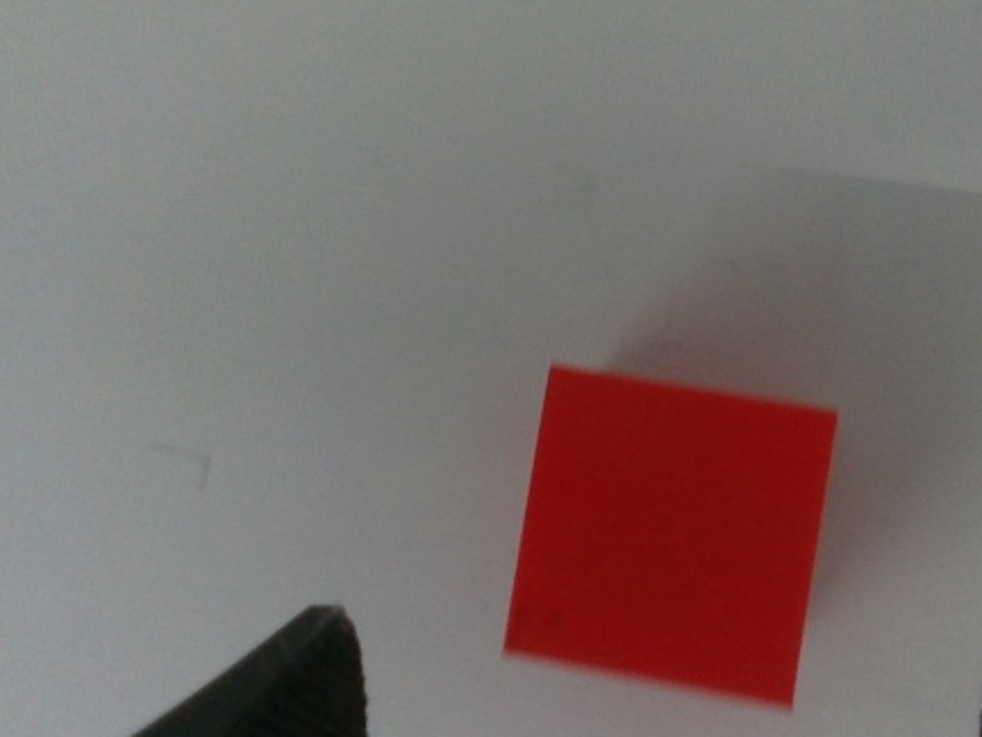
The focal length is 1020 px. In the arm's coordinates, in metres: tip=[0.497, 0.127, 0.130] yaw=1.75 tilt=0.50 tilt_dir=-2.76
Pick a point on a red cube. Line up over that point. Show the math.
Red cube: at (671, 537)
Where the gripper would land: (687, 650)
Gap right in the picture ~ -0.003 m
Gap up in the picture ~ 0.018 m
Picture right, in the arm's axes = (cos(yaw), sin(yaw)) = (cos(1.75), sin(1.75)) = (-0.178, 0.984)
Picture up, in the arm's axes = (-sin(yaw), cos(yaw)) = (-0.984, -0.178)
Move = gap right * picture right + gap up * picture up = -0.003 * (-0.178, 0.984) + 0.018 * (-0.984, -0.178) = (-0.017, -0.006) m
New position = tip + move = (0.497, 0.127) + (-0.017, -0.006) = (0.480, 0.121) m
Distance to move = sqrt((-0.017)**2 + (-0.006)**2) = 0.018 m
Already lined up (within 0.02 m)? 0.018 < 0.02, so yes
